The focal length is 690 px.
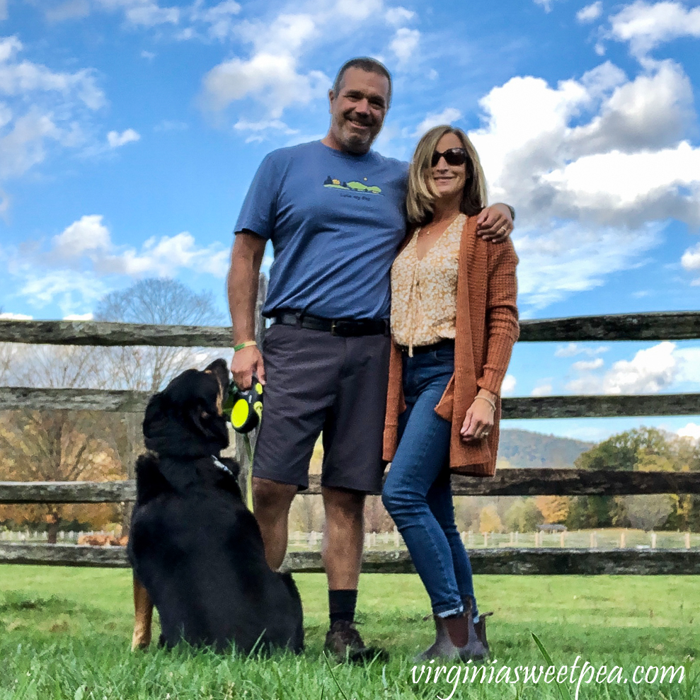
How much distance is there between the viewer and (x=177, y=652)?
85.9 inches

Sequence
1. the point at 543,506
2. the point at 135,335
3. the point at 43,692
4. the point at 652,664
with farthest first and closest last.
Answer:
1. the point at 543,506
2. the point at 135,335
3. the point at 652,664
4. the point at 43,692

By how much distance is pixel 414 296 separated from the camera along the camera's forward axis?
2469mm

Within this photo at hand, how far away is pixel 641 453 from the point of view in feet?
33.1

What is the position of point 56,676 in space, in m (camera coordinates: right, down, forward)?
(-0.78, 0.86, 1.83)

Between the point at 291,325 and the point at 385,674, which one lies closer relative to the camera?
the point at 385,674

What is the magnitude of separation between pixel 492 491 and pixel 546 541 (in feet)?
25.0

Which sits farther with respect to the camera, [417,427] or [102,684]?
[417,427]

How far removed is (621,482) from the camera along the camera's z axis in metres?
4.09

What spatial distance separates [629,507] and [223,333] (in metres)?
5.11

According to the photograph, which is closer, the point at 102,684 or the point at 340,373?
the point at 102,684

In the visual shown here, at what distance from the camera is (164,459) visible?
8.36 ft

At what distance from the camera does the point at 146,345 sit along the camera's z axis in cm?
450

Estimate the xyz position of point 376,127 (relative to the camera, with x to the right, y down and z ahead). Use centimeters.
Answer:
(11, -89, 275)

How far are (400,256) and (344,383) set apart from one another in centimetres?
52

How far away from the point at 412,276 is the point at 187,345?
91.3 inches

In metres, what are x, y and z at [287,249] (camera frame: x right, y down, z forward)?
(-0.24, -0.39, 2.71)

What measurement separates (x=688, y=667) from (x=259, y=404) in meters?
1.62

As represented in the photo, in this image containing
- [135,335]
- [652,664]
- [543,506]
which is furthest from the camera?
[543,506]

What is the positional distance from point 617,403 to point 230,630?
110 inches

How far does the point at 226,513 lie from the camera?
243 centimetres

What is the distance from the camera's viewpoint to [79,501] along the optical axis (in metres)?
4.46

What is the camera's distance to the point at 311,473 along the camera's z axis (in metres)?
4.31
